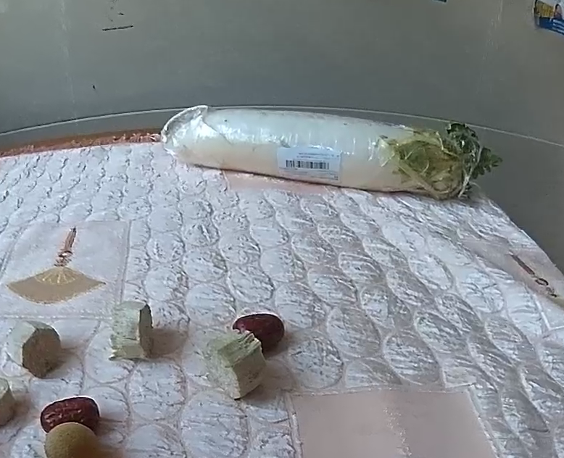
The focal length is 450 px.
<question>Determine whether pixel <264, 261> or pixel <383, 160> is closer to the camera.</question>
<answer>It looks like pixel <264, 261> is nearer.</answer>
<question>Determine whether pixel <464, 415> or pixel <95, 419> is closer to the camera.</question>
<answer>It looks like pixel <95, 419> is nearer.</answer>
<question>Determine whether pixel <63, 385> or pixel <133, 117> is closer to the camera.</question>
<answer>It looks like pixel <63, 385> is nearer.</answer>
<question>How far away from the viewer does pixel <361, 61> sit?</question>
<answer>Pixel <361, 61> sits about 77.7 cm away.</answer>
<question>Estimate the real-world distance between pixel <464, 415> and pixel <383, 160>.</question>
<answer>Close to 26.5 cm.</answer>
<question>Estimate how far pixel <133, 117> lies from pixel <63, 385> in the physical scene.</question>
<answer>About 63.6 cm.</answer>
